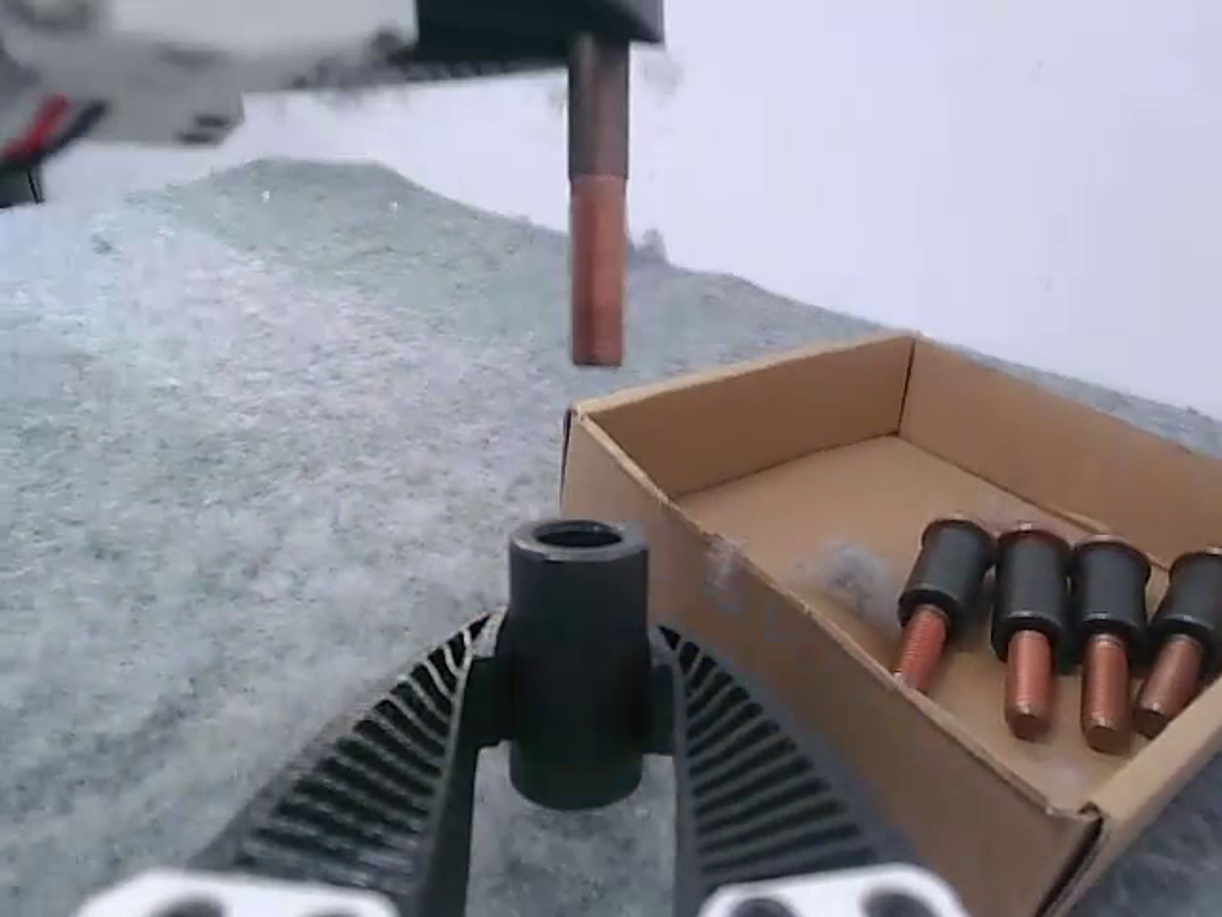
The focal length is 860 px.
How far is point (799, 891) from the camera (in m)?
0.072
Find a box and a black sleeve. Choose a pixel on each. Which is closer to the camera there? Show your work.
Box: pixel (841, 703), depth ~ 16.3 cm
Black sleeve: pixel (573, 660), depth ~ 10.9 cm
Comparison: 10.9 < 16.3
Closer to the camera: black sleeve
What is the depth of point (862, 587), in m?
0.221
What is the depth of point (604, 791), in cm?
11.3
